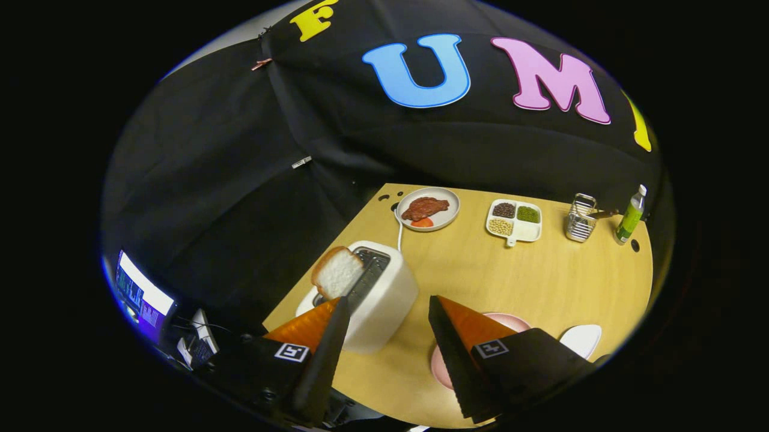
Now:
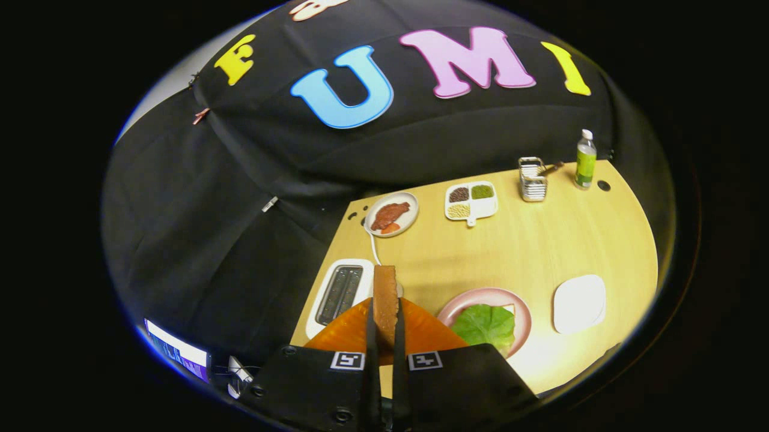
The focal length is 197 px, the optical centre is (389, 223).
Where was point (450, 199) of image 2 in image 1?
[494, 212]
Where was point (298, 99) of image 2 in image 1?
[368, 67]
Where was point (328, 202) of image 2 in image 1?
[361, 177]
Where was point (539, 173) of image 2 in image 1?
[590, 213]
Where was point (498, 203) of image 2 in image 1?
[541, 231]
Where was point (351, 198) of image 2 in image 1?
[386, 180]
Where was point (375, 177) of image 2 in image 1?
[419, 165]
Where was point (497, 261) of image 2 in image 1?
[522, 288]
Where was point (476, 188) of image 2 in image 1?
[523, 209]
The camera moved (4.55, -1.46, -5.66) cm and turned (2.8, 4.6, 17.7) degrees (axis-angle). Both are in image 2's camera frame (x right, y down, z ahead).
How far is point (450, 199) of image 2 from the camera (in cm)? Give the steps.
Same point in image 1: (494, 212)
Lens distortion: too large to triangulate
Depth by eye ≈ 60.3 cm
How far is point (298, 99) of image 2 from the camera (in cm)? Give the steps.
Same point in image 1: (368, 67)
Lens distortion: too large to triangulate
Depth by eye ≈ 50.1 cm
